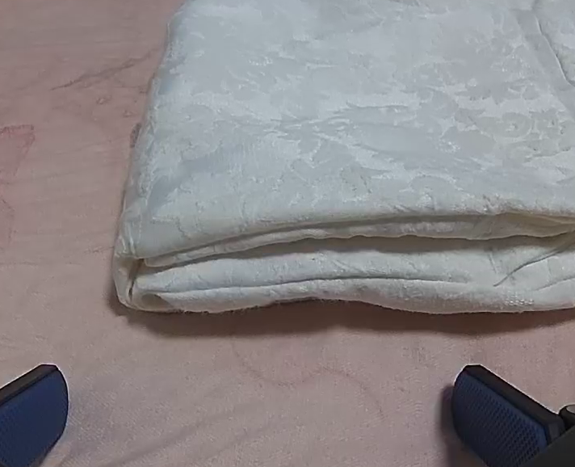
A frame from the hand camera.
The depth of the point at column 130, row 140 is 23 centimeters.
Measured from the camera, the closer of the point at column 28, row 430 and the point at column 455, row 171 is the point at column 28, row 430.
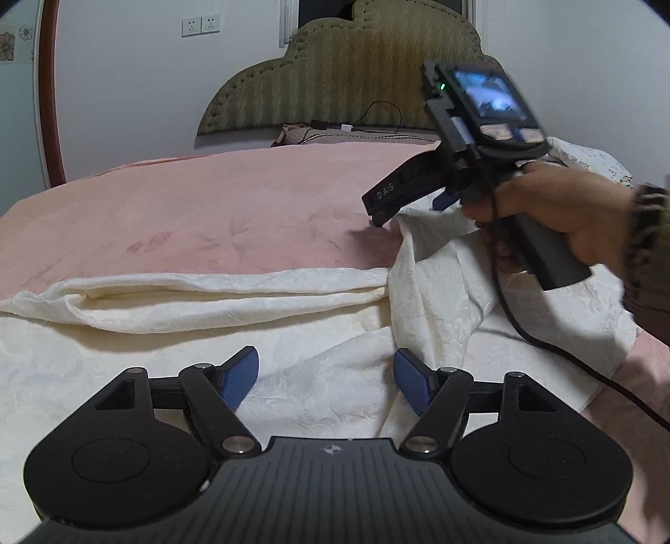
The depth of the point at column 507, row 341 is 18 centimeters.
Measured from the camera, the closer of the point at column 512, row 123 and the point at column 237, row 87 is the point at column 512, row 123.
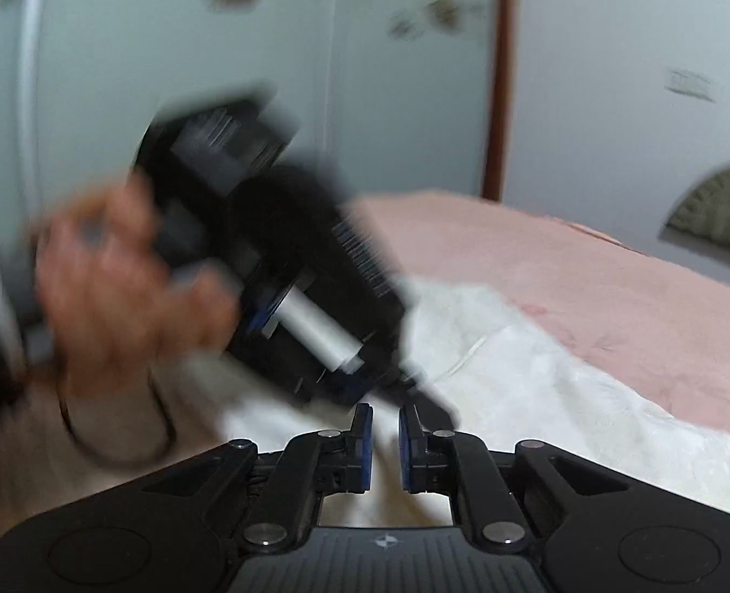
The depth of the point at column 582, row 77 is 123 centimeters.
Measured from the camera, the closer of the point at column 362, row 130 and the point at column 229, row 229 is the point at column 229, row 229.
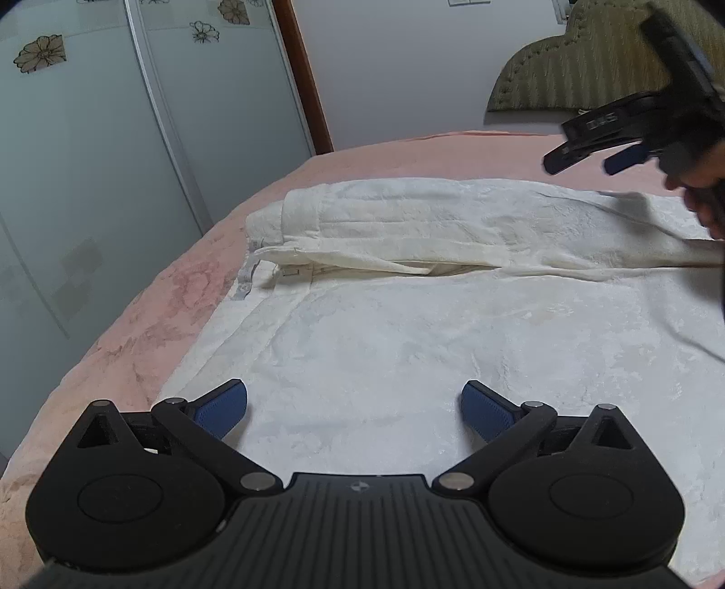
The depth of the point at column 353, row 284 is 24 centimeters.
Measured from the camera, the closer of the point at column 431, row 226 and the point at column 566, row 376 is the point at column 566, row 376.
